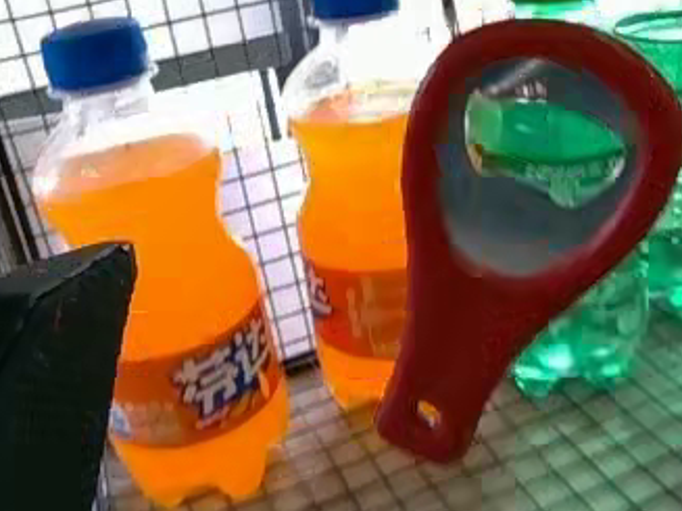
Q: Identify the one closer to the camera: the point at 589,382 or the point at 468,270. Answer in a sentence.
A: Of the point at 589,382 and the point at 468,270, the camera is closer to the point at 468,270.
Q: Range to the point at 324,176? Roughly is fine. Answer in a sentence.
A: From the viewpoint of this photo, the point at 324,176 is 28 centimeters away.
Q: Is distance camera to the point at 368,301 smaller than 62 centimeters?
A: yes
Q: Guess how far the point at 151,386 is from the lens. Roughly is fine. Answer in a sentence.
A: From where the picture was taken, the point at 151,386 is about 26 centimeters away.
Q: From the camera, how far is the point at 680,505? Roughly is fine. Answer in a sentence.
A: From the lens, the point at 680,505 is about 24 centimeters away.
Q: From where this photo was taken, how far away is the point at 418,503? Roughly is fine. Answer in a sentence.
A: The point at 418,503 has a depth from the camera of 26 centimeters.
Q: What's the 3D distance the point at 680,505 to the point at 589,382? Roughly is fine. Answer in a sentence.
A: From the point at 680,505 to the point at 589,382 it is 6 centimeters.
